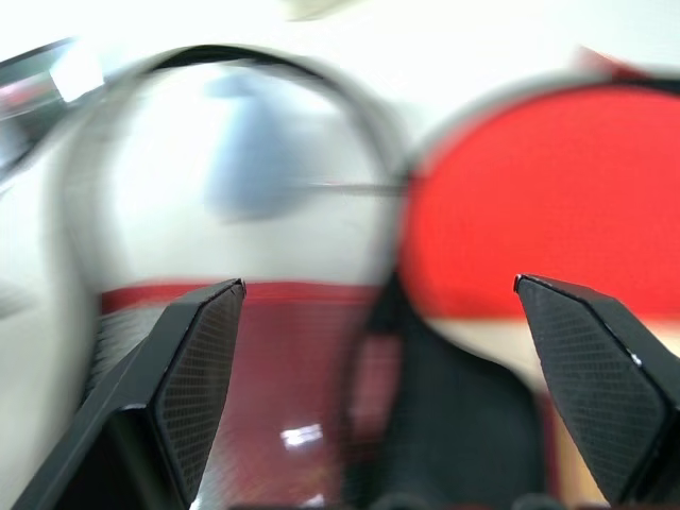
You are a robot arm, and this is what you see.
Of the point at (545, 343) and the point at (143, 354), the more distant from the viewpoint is the point at (545, 343).
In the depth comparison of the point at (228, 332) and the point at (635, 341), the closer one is the point at (635, 341).
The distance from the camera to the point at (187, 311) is 7.8 centimetres.
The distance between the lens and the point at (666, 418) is 5.8 centimetres.
